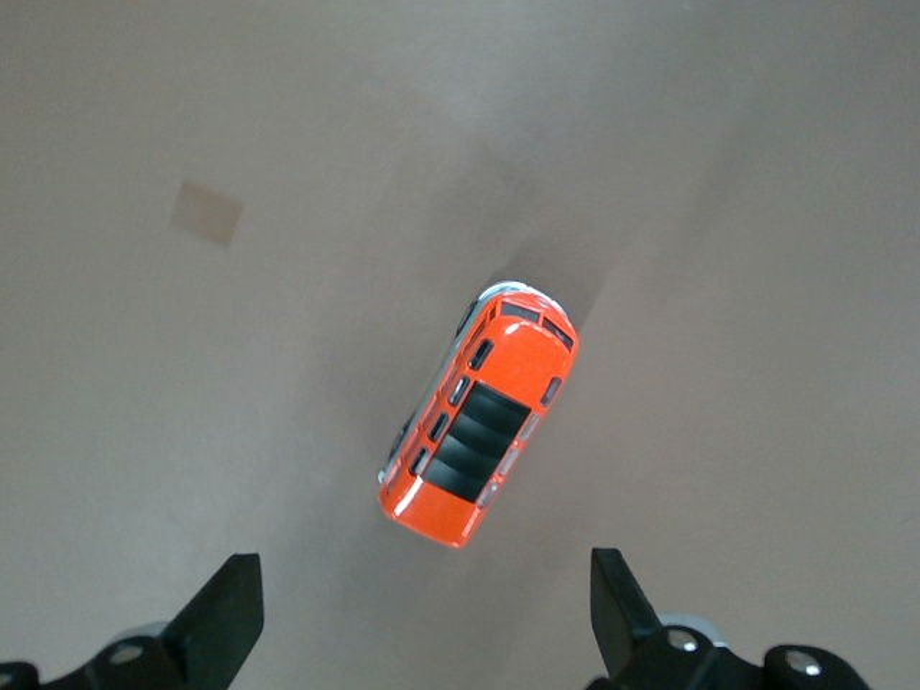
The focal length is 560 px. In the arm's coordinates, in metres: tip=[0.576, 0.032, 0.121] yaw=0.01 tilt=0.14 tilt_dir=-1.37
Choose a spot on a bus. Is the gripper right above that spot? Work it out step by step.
Bus: pixel (480, 426)
Where the gripper would land: (435, 454)
Gap right in the image ~ 0.020 m
Gap up in the image ~ 0.013 m
Image right, in the arm's axes = (cos(yaw), sin(yaw)) = (cos(0.01), sin(0.01)) = (1.000, 0.010)
Image up, in the arm's axes = (-sin(yaw), cos(yaw)) = (-0.010, 1.000)
Move = gap right * image right + gap up * image up = 0.020 * (1.000, 0.010) + 0.013 * (-0.010, 1.000) = (0.020, 0.013) m
Target = tip + move = (0.576, 0.032) + (0.020, 0.013) = (0.596, 0.045) m
Distance to move = sqrt(0.020**2 + 0.013**2) = 0.024 m
Lined up (within 0.02 m)? 0.024 >= 0.02, so no
